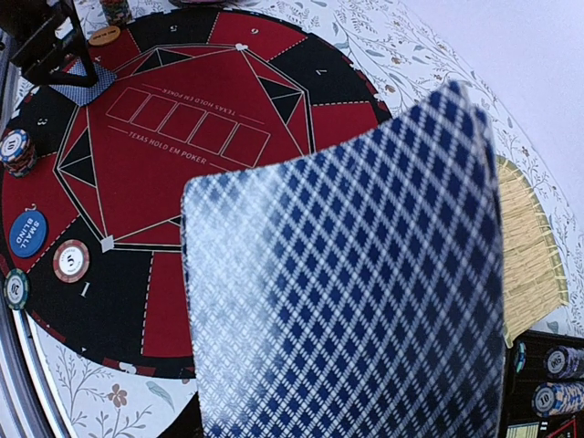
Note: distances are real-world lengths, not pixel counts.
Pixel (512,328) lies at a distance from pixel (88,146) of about 46.2 centimeters.
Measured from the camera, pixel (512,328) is 23.3 centimeters away.
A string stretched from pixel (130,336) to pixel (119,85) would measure 28.0 centimeters.
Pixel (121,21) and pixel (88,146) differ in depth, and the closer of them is pixel (88,146).
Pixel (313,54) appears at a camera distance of 37.5 centimeters.
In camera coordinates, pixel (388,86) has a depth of 37.8 centimeters.
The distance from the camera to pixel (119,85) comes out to 30.7 centimeters.
